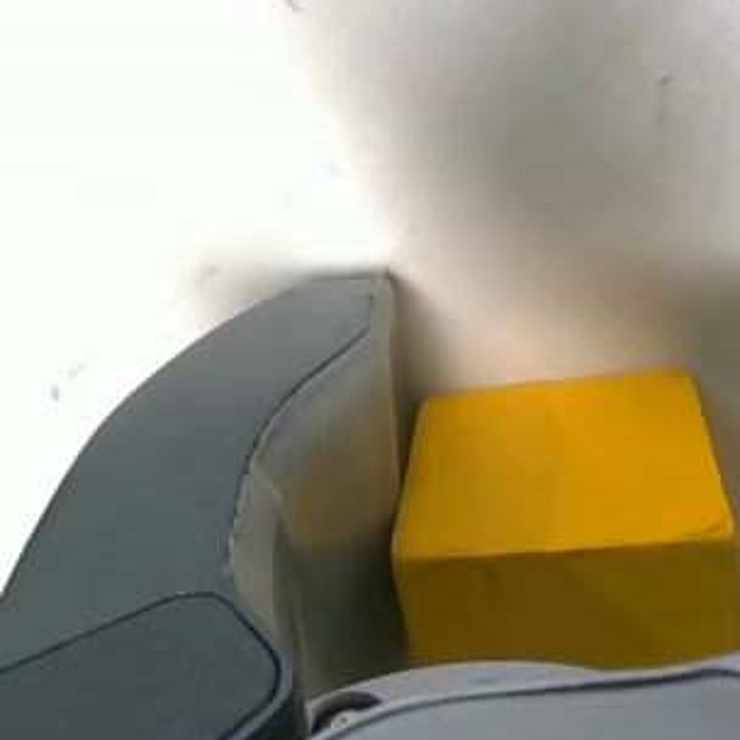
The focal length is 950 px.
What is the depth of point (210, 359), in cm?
10.5
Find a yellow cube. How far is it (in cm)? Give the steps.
Location: (565, 529)
Edge pixels: (396, 544), (728, 510)
Apparent span = sqrt((728 - 396)**2 + (544 - 510)**2) = 334 px
Physical span ~ 3.9 cm
Depth = focal length * physical span / apparent span = 950 * 3.9 / 334 = 11.1 cm
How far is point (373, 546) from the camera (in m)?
0.115
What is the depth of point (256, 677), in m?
0.069
